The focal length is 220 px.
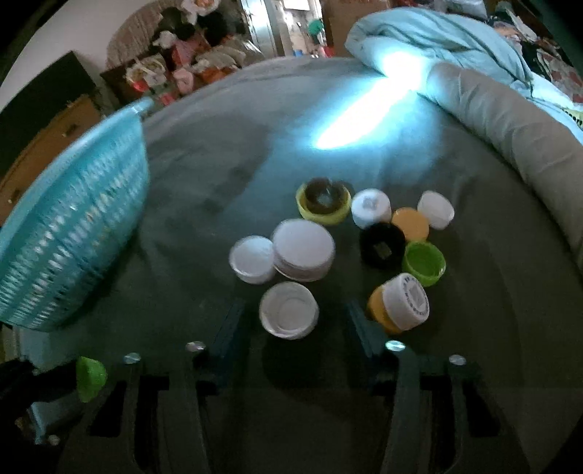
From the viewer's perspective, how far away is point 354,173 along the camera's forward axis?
196 millimetres

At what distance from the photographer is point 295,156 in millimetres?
225

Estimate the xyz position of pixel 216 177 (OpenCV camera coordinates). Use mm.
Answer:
(-80, -75, 224)

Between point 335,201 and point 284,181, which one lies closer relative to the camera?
point 335,201

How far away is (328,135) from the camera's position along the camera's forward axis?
246mm

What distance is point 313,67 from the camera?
0.558 metres

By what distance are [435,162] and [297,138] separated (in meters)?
0.165

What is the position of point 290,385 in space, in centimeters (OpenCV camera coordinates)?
(0.0, 7.4, 10.3)

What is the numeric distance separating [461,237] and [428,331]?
8.4 cm

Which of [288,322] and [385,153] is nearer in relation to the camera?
[288,322]

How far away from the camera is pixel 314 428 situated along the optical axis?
3.41 inches

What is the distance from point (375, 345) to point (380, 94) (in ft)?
1.466

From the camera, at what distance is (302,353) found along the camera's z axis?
113 millimetres

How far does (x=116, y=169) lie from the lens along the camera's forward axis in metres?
0.128

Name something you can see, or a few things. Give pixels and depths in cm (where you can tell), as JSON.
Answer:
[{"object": "green cap", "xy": [91, 377]}, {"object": "teal basket", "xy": [73, 226]}, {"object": "white cap", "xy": [289, 310], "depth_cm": 11.7}]

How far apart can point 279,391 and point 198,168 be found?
0.247m

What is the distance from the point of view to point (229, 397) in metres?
0.101
